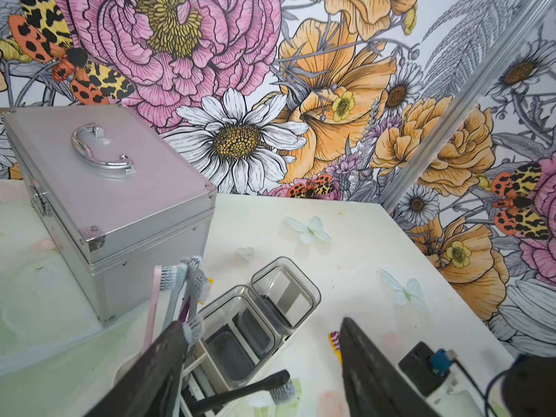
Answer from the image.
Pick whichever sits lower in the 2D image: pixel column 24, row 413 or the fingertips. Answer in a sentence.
In the 2D image, pixel column 24, row 413 appears lower than the fingertips.
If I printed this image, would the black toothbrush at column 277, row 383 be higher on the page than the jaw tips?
No.
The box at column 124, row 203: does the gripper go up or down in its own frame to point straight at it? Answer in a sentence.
In the tool frame, the vertical direction toward the box at column 124, row 203 is down.
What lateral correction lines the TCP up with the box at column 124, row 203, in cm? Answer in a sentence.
Measured left/right from the fingertips, the box at column 124, row 203 sits 15.0 centimetres to the left.
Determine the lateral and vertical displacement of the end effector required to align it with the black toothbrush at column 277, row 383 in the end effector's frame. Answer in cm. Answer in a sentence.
The sideways and vertical offset from the gripper's axis to the black toothbrush at column 277, row 383 is 0.9 centimetres to the right and 8.5 centimetres down.
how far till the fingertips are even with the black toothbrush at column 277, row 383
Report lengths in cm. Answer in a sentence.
For the fingertips to be even with the black toothbrush at column 277, row 383, the arm must advance 2.7 centimetres.
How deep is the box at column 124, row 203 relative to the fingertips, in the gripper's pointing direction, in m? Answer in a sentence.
Only counting the approach direction, the box at column 124, row 203 is forward of the fingertip plane by 0.162 metres.
